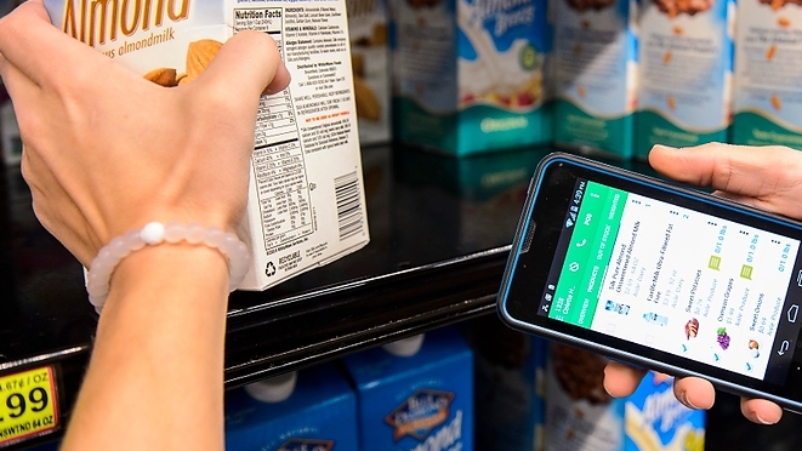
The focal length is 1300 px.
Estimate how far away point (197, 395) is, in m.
0.620
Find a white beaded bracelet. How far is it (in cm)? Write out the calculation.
Pixel: (163, 237)
Opposite edges: (89, 264), (244, 244)
Size in the image = √((244 - 89)² + (264 - 244)²) = 156 px
Actual size ≈ 7.7 cm
Distance from the camera = focal length · actual size / size in the image = 1300 · 7.7 / 156 = 64.2 cm
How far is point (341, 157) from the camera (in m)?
0.783
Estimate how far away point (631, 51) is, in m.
1.056
